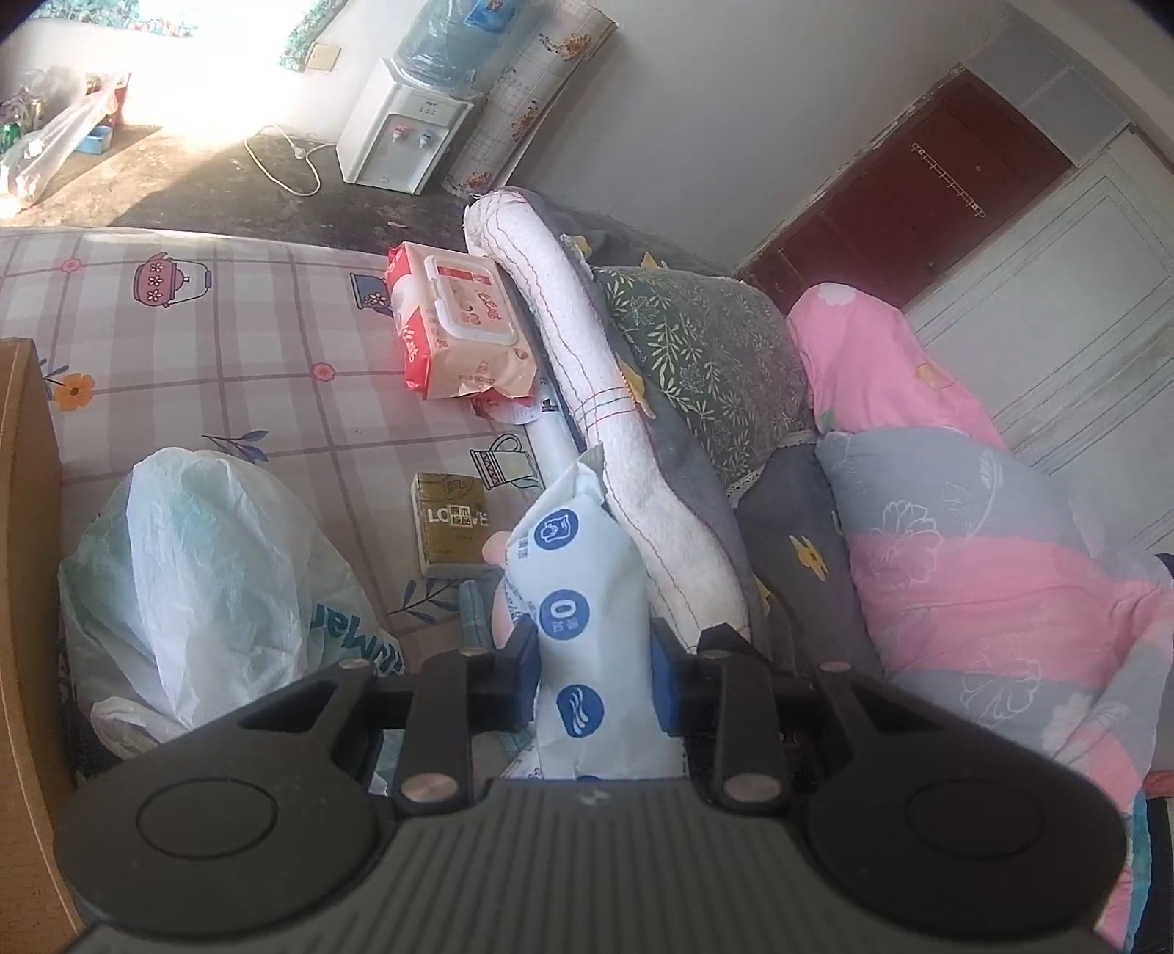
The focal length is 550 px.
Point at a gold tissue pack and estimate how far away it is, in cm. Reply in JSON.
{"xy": [451, 520], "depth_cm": 36.9}
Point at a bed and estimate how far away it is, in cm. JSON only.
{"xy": [221, 353], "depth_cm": 34.3}
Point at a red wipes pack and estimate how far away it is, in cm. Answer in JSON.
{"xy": [454, 329], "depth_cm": 42.7}
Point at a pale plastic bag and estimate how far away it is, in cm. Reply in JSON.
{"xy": [205, 557], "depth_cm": 17.7}
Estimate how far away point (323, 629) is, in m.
0.227
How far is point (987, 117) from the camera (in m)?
1.626
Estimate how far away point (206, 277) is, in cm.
35.9
